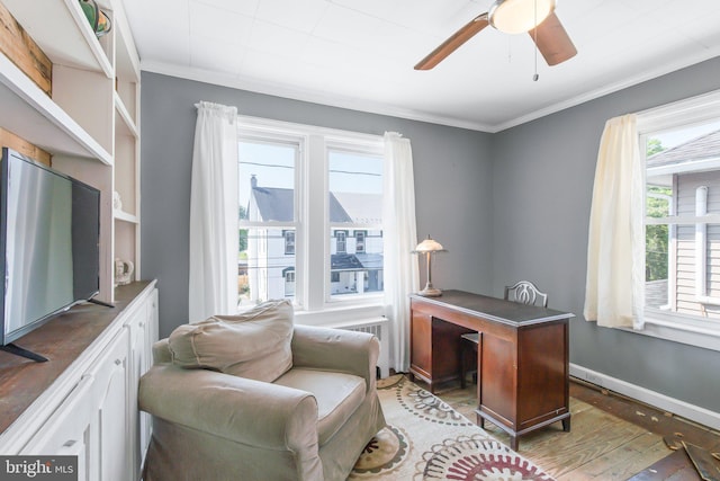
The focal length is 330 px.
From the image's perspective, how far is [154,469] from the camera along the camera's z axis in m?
1.51

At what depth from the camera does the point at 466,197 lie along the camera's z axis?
3725 mm

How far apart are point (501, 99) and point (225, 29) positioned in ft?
7.79

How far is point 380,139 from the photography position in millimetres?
3213

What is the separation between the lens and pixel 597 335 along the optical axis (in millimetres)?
2881

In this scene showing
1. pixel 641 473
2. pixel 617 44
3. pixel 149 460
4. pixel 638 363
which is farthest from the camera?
pixel 638 363

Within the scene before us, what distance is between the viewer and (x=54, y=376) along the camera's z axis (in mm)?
758

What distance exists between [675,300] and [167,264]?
152 inches

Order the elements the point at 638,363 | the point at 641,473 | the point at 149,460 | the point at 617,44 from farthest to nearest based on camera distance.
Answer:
the point at 638,363, the point at 617,44, the point at 641,473, the point at 149,460

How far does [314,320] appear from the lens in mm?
2926

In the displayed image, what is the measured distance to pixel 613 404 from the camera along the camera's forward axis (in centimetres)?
256

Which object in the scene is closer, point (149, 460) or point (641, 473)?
point (149, 460)

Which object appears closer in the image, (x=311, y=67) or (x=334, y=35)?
(x=334, y=35)

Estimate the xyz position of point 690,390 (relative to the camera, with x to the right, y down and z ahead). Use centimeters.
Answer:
(235, 106, 236)

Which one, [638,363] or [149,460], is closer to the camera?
[149,460]

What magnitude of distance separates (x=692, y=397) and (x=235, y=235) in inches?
140

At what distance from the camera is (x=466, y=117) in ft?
11.6

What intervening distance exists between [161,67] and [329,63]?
124 cm

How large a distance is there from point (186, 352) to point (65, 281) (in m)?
0.55

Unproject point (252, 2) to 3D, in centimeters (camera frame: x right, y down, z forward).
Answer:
(-59, -130, 181)

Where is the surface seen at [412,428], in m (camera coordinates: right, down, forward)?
(0.36, 1.28, 2.25)

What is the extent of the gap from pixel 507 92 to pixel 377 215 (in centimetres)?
160

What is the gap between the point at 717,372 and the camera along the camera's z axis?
2.23 m
